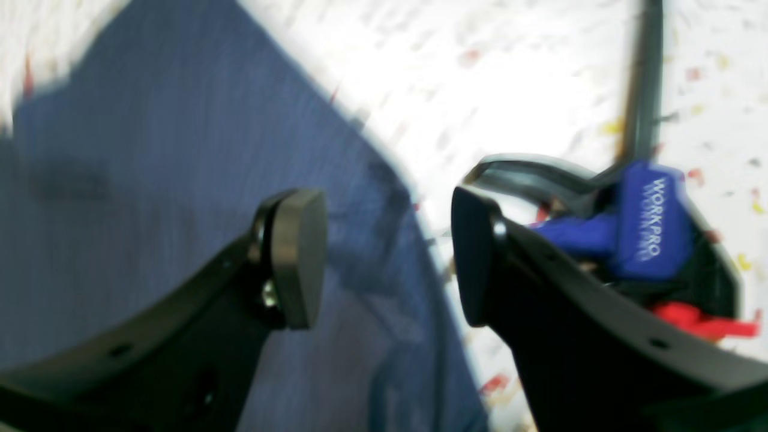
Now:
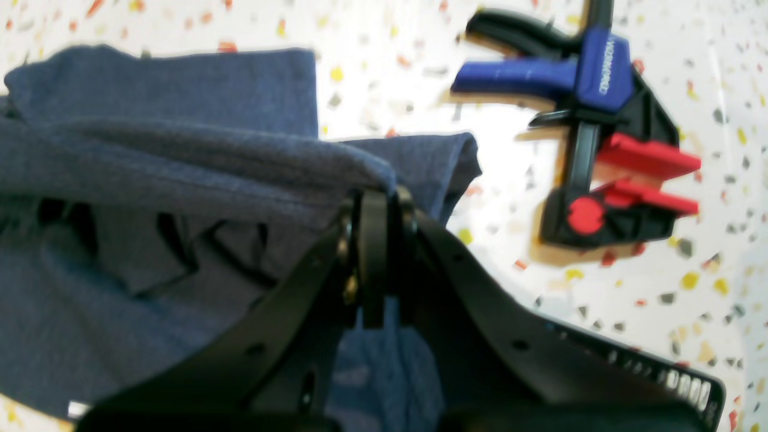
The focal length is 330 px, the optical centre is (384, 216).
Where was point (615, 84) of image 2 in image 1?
[667, 245]
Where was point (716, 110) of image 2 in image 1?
out of view
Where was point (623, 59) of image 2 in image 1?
[675, 204]
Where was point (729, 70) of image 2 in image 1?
out of view
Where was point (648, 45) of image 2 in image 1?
[707, 152]
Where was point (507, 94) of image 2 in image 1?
hidden
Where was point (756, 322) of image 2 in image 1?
out of view
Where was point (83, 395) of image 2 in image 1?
out of view
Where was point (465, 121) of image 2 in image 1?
hidden
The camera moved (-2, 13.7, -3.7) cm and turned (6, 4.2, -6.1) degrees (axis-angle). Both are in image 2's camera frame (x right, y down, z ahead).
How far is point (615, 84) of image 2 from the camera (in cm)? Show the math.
In image 1: (667, 245)
Lens distortion: small
Without the rotation = (667, 245) rotated by (-6, -4.2, 6.1) degrees = (626, 305)
Parallax in y = 305 − 84 = 221 px
Pixels from centre = 305 − 216 = 89 px
Depth = (focal length × move down − pixels from centre × move ahead) / parallax = (330 × 13.7 − 89 × (-3.7)) / 221 = (4521 − (-329.3)) / 221 = 4850.3 / 221 = 21.9 cm
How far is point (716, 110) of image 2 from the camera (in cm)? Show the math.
In image 1: out of view, so can't triangulate
Depth ≈ 24.5 cm
